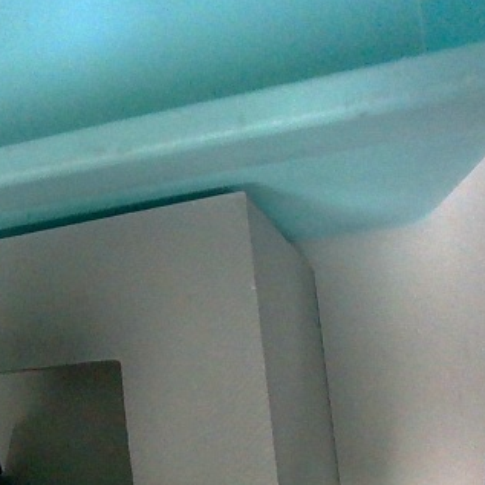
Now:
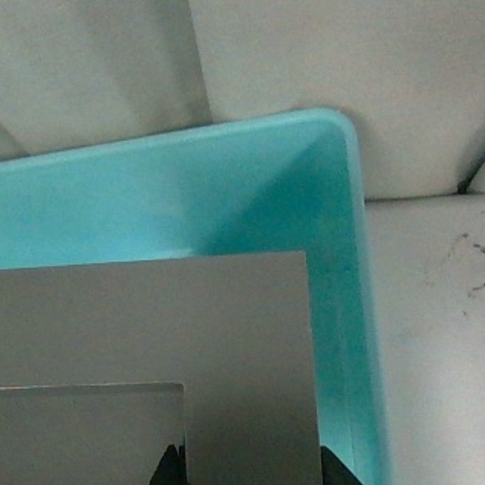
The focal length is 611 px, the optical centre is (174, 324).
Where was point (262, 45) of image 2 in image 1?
out of view
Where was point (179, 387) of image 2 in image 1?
moved
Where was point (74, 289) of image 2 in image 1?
moved
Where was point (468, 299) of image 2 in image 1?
out of view
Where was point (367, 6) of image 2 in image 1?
out of view
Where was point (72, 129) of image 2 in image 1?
out of view
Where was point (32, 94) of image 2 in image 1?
out of view
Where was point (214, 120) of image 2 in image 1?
out of view
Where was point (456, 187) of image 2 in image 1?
out of view
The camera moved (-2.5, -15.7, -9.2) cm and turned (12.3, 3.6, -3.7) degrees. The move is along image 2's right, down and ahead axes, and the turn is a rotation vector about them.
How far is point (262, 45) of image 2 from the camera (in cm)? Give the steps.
Match in image 1: out of view, so can't triangulate
Estimated depth ~ 18.6 cm
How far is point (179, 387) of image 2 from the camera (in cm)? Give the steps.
Match in image 1: it moved, so can't triangulate
Estimated depth ~ 9.6 cm
